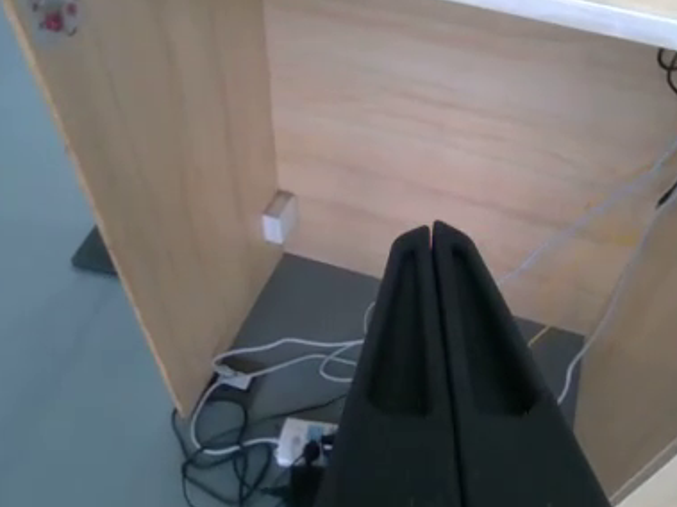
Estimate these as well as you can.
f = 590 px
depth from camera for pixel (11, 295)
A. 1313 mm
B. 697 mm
A
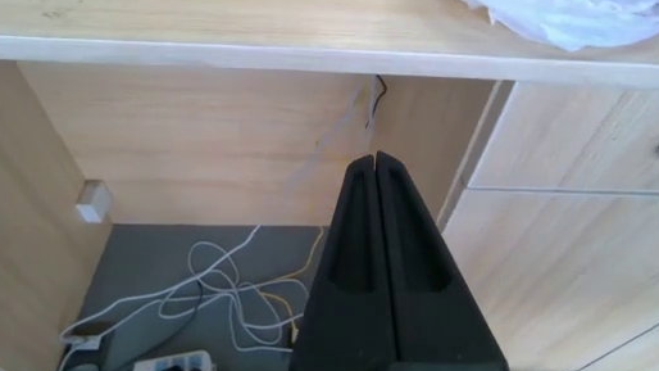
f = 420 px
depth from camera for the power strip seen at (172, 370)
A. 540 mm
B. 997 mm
B
